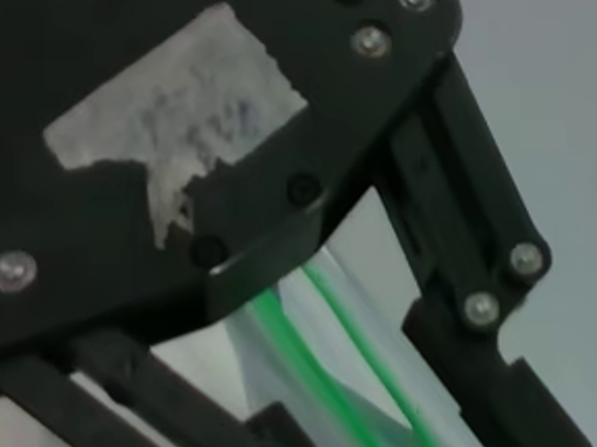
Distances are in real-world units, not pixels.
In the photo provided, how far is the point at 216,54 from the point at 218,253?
0.96 inches

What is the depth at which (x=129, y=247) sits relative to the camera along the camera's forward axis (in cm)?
14.6

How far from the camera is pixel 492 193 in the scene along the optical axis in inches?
6.22

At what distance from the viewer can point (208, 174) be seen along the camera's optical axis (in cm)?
14.8

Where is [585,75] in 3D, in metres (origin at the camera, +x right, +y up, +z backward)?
(0.121, 0.063, -0.529)

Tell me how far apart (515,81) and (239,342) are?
0.172 metres

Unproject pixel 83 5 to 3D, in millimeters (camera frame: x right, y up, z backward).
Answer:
(-25, 26, -156)

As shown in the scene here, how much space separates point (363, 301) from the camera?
59.1 centimetres

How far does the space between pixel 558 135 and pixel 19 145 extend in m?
0.412

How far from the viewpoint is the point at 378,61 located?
0.501 feet

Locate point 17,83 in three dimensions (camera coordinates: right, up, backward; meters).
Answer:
(-0.032, 0.016, -0.153)

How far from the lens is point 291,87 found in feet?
0.496

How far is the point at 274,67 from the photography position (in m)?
0.152

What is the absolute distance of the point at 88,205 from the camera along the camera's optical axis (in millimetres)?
147

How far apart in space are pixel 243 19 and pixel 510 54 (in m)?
0.421

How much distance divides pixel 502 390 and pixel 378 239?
0.444 m

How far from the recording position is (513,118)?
55.4cm
